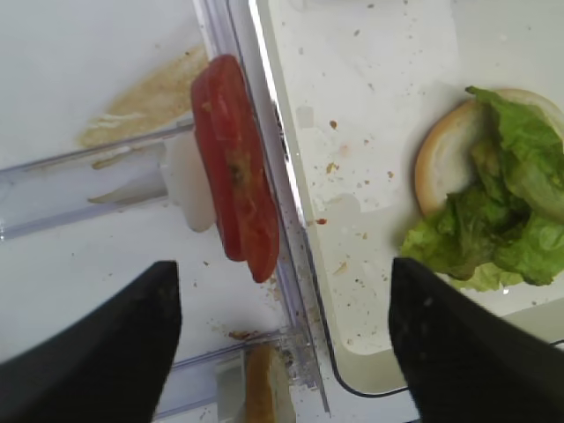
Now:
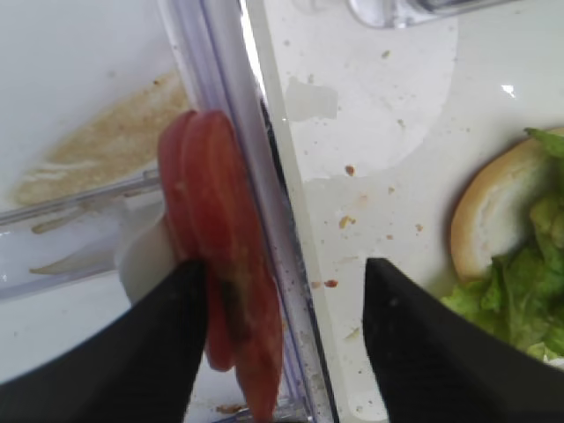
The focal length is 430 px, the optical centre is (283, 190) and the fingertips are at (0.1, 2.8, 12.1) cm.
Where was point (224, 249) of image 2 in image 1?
[232, 139]
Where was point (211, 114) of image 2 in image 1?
[229, 56]
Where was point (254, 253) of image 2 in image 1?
[255, 162]
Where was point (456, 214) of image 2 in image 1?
[418, 161]
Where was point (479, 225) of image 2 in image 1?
[434, 165]
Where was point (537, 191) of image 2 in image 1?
[478, 137]
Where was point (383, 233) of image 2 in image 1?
[362, 178]
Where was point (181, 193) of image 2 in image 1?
[206, 109]
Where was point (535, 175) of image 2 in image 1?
[475, 124]
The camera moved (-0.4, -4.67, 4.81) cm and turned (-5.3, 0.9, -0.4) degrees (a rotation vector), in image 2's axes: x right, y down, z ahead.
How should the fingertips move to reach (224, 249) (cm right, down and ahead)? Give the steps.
In image 1: (232, 139)
Lens distortion: small
Corrected for the turn = (232, 139) rotated by (5.3, -0.9, 0.4) degrees = (225, 98)
Shift in y = 98 - 249 = -151 px
Pixels from centre = 98 - 190 = -92 px
Depth = (focal length * move down - pixels from centre * move ahead) / shift = (430 * (-4.67) - (-92) * 4.81) / (-151) = (-2008.1 - (-442.52)) / (-151) = -1565.58 / (-151) = 10.4 cm
Right of the camera = (x - centre x) * depth / focal length = (224 - 283) * 10.4 / 430 = -1.4 cm
Down from the camera = (y - centre y) * depth / focal length = (249 - 190) * 10.4 / 430 = 1.4 cm
Offset = (right, down, depth) - fingertips = (-1.4, 1.4, 10.4) - (0.1, 2.8, 12.1) = (-1.5, -1.4, -1.7) cm
If I closed now, would that point be between the fingertips? no
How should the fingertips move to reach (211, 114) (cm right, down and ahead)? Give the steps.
In image 1: (229, 56)
Lens distortion: small
Corrected for the turn = (229, 56) rotated by (5.3, -0.9, 0.4) degrees = (221, 10)
Shift in y = 10 - 114 = -104 px
Pixels from centre = 10 - 190 = -180 px
Depth = (focal length * move down - pixels from centre * move ahead) / shift = (430 * (-4.67) - (-180) * 4.81) / (-104) = (-2008.1 - (-865.8)) / (-104) = -1142.3 / (-104) = 11.0 cm
Right of the camera = (x - centre x) * depth / focal length = (211 - 283) * 11.0 / 430 = -1.8 cm
Down from the camera = (y - centre y) * depth / focal length = (114 - 190) * 11.0 / 430 = -1.9 cm
Offset = (right, down, depth) - fingertips = (-1.8, -1.9, 11.0) - (0.1, 2.8, 12.1) = (-1.9, -4.7, -1.1) cm
If I closed now, would that point be between the fingertips? no
